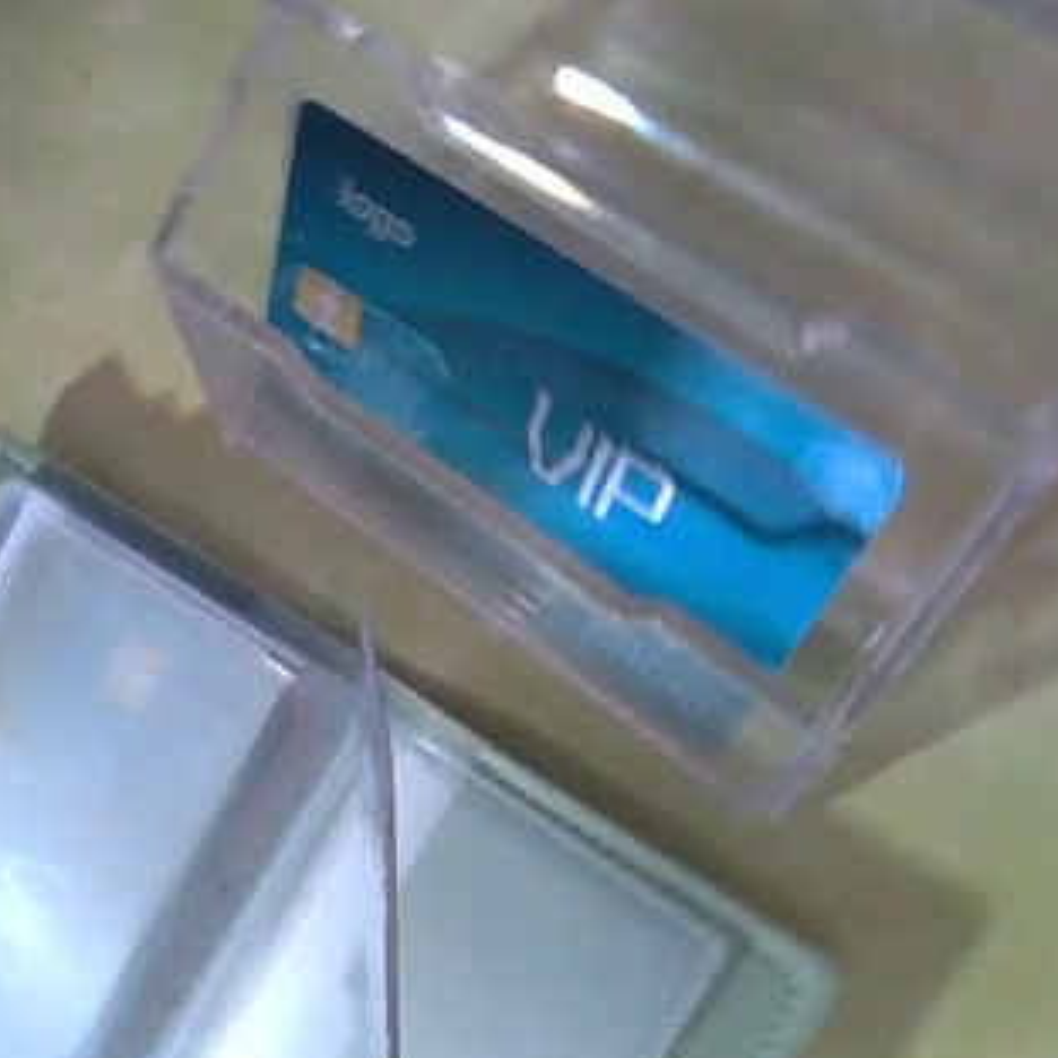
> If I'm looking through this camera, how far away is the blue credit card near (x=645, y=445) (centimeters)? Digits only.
15.6
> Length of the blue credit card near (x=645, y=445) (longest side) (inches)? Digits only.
3.3
